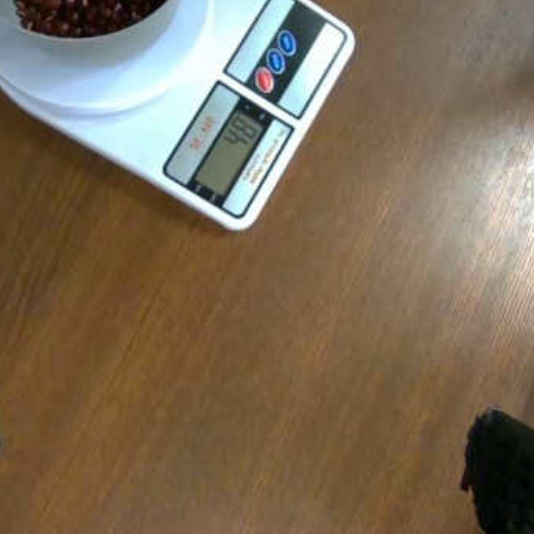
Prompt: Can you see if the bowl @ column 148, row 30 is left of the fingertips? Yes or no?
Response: Yes.

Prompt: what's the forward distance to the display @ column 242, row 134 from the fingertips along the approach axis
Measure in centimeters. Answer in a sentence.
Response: The forward distance from the fingertips along the gripper's axis to the display @ column 242, row 134 is 23.8cm.

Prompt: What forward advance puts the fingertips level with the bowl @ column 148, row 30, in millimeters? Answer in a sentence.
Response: Measured along the approach axis, the fingertips are short of the bowl @ column 148, row 30 by 212mm.

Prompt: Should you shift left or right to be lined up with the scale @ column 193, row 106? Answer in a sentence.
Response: The scale @ column 193, row 106 lies to the gripper's left.

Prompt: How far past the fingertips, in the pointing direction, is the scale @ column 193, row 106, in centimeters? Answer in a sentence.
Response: The axial distance from the jaws to the scale @ column 193, row 106 is 24.1cm.

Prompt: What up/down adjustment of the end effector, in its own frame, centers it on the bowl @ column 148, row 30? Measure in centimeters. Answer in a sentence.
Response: In the gripper's own frame, the vertical correction needed to align with the bowl @ column 148, row 30 is 6.2cm up.

